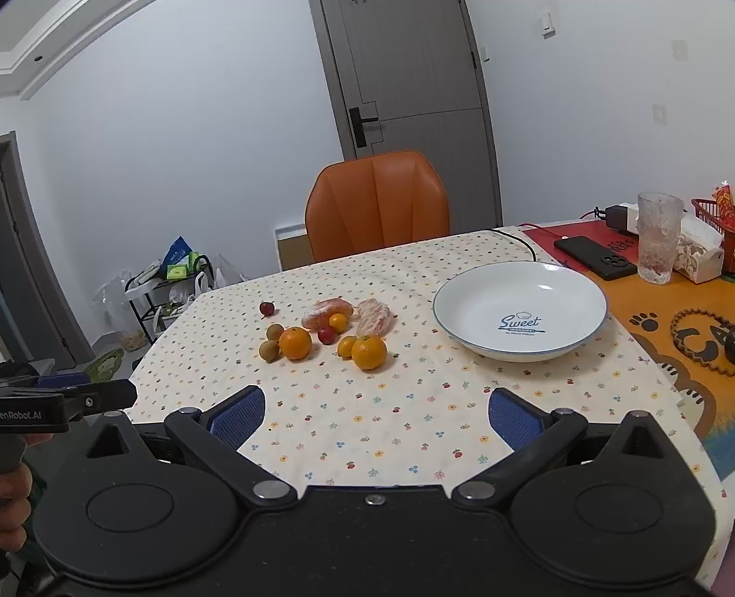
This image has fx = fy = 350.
the lone dark red fruit at pixel (267, 308) distance from the white empty bowl at pixel (519, 282) ... 38.8 cm
measured depth of the orange mat at pixel (670, 324) ... 31.2 cm
viewer distance to the phone at pixel (597, 257) ... 48.6 cm
depth offset the lone dark red fruit at pixel (267, 308) relative to the white empty bowl at pixel (519, 282) ... 11.4 cm
point (520, 322) camera depth ... 38.9 cm
point (74, 281) distance to camera ... 214.2 cm
